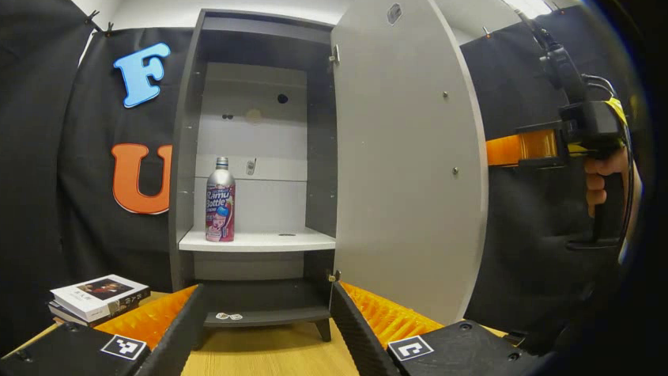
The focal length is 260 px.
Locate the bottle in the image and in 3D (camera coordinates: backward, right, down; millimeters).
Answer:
(220, 200), at (-469, -226, 31)

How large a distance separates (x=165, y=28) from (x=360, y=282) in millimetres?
1369

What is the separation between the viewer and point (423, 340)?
86mm

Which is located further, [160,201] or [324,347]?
[160,201]

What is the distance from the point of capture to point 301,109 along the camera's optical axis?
2.602 feet

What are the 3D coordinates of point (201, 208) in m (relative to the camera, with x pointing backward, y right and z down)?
(-0.653, -0.375, 0.072)

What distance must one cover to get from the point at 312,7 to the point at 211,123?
158.7 cm

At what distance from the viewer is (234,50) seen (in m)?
0.571

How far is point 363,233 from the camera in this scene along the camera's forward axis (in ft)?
1.544

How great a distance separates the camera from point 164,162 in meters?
0.760

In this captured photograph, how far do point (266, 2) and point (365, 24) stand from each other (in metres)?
1.574

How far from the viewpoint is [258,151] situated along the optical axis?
2.398ft

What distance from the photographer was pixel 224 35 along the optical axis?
1.538ft

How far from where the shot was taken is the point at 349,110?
1.695 ft

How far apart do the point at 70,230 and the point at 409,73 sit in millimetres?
1218

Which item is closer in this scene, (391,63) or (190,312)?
(190,312)

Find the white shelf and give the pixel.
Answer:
(279, 240)

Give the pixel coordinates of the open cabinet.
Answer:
[190, 150]

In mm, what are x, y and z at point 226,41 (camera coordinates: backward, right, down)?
(-506, -255, -431)

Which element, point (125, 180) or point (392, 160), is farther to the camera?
point (125, 180)
